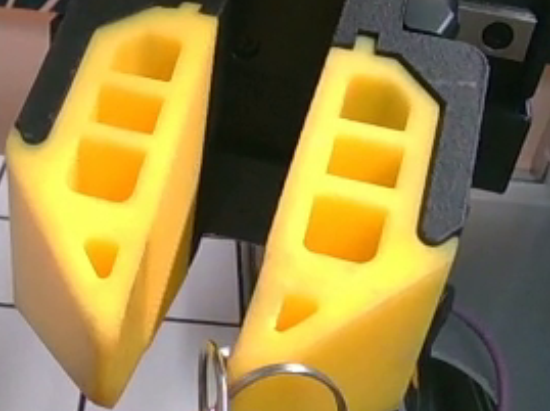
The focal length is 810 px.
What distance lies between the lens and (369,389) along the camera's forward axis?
12.1cm

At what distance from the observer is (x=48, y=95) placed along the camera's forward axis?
123 millimetres

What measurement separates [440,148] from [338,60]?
22 millimetres

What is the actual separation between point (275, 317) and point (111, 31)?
57 mm

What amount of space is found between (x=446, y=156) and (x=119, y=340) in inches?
2.18

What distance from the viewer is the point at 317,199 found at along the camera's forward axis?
0.118 metres

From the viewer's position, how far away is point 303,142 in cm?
12.3

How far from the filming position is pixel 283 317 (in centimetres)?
11.0

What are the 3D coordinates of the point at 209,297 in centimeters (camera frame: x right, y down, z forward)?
(-4.7, 6.5, 57.7)

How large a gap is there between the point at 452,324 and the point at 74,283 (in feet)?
1.703

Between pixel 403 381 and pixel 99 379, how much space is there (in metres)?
0.047

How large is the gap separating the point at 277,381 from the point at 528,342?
0.524 m

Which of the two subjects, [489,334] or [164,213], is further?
[489,334]

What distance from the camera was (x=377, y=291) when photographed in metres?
0.110

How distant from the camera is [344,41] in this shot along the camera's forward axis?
135 millimetres

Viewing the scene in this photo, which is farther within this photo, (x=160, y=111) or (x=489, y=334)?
(x=489, y=334)

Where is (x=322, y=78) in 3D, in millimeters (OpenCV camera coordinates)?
(7, -20, 130)

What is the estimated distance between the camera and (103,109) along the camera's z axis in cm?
12.6

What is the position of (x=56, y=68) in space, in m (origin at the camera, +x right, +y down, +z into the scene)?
(-0.035, -0.022, 0.126)

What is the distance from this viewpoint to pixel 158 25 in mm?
133
